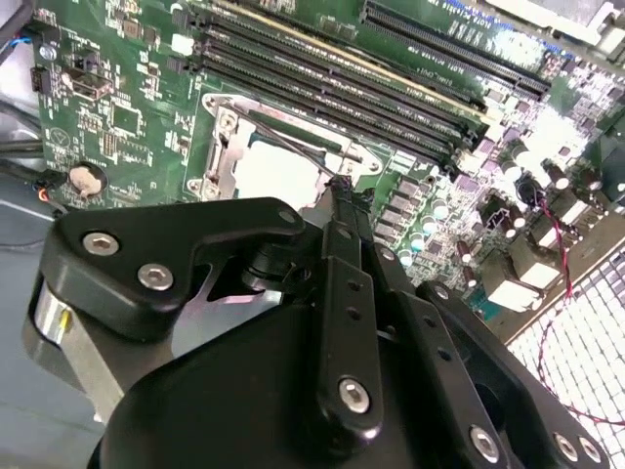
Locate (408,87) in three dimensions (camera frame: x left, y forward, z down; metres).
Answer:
(-0.047, 0.184, -0.069)

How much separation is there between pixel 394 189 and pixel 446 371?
15.4 cm

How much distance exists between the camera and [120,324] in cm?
6.9

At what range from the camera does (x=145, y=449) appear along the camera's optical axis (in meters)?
0.05

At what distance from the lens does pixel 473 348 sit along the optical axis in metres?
0.10

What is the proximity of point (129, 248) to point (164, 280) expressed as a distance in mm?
10

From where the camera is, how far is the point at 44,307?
7.4 cm

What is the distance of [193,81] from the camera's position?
0.654 ft

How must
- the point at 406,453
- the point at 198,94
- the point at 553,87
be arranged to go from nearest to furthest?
1. the point at 406,453
2. the point at 553,87
3. the point at 198,94

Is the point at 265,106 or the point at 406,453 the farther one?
the point at 265,106

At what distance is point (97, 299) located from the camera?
68 millimetres

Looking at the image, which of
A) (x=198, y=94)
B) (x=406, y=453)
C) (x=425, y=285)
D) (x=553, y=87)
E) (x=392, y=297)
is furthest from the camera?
(x=198, y=94)

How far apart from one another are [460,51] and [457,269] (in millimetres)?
136

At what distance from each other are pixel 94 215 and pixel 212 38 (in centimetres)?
13.6

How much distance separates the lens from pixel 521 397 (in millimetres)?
87

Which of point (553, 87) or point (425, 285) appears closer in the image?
point (425, 285)

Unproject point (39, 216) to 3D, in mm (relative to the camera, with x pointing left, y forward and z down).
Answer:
(185, 261, -11)

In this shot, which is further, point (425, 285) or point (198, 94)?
point (198, 94)

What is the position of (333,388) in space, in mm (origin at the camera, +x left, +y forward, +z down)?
(-4, 61, 25)

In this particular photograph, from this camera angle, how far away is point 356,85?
0.607 ft

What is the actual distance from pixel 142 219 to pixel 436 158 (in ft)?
0.53

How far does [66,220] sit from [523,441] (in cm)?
10.3

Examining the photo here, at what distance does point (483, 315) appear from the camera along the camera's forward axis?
0.26 m
